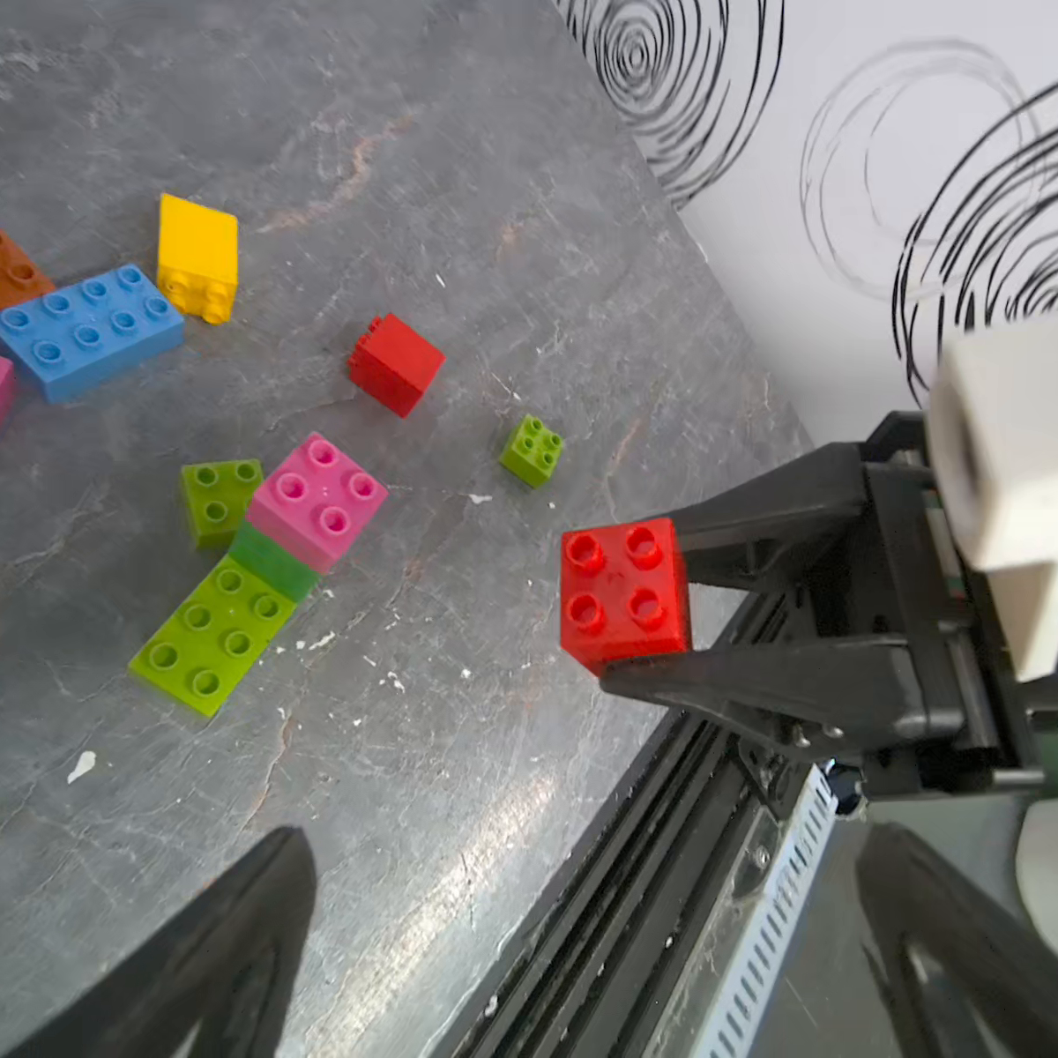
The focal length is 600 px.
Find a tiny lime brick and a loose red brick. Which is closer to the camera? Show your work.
Tiny lime brick: at (533, 448), depth: about 38.9 cm
Loose red brick: at (397, 365), depth: about 33.4 cm
Comparison: 33.4 < 38.9
Answer: loose red brick
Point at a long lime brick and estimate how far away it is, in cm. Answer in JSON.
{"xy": [212, 638], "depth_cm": 21.9}
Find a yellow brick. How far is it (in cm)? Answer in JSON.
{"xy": [197, 257], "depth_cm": 28.6}
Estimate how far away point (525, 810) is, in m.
0.33
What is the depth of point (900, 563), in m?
0.16
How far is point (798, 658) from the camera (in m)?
0.16
